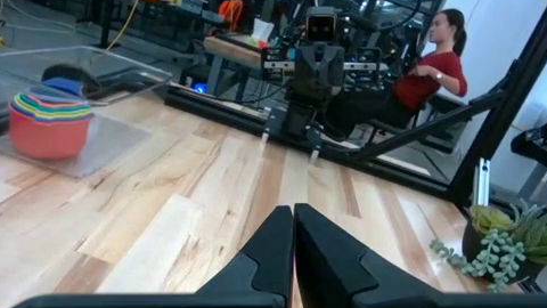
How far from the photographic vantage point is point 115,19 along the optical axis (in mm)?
3689

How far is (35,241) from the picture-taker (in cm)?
30.9

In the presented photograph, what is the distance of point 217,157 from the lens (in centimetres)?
59.5

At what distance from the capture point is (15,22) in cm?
361.4

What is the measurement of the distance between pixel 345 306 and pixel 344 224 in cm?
48.2

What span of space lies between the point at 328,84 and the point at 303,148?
218mm

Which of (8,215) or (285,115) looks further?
(285,115)

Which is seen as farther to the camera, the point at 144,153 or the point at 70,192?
the point at 144,153

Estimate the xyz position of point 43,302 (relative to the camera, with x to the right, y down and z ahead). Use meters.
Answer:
(-0.022, 0.014, 0.034)

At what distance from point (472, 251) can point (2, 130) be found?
0.61 metres

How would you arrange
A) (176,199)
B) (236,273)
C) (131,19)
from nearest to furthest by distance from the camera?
(236,273)
(176,199)
(131,19)

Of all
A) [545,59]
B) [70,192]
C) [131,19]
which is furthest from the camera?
[131,19]

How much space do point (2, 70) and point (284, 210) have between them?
1.358 feet

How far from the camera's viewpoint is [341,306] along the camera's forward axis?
0.07m

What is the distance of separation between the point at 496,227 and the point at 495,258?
4.0 centimetres

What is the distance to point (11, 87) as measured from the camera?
14.59 inches

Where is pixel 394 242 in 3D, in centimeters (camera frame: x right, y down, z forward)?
(17.1, 12.5, 52.8)

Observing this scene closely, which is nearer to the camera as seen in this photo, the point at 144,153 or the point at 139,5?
the point at 144,153

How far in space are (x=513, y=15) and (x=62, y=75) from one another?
3.97m

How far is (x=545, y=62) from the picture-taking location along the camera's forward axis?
2.146 feet

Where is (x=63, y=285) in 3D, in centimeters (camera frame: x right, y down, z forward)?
(-16.5, 10.3, 27.9)

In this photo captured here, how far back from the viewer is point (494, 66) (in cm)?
353.8

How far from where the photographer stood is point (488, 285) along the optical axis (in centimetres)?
49.6
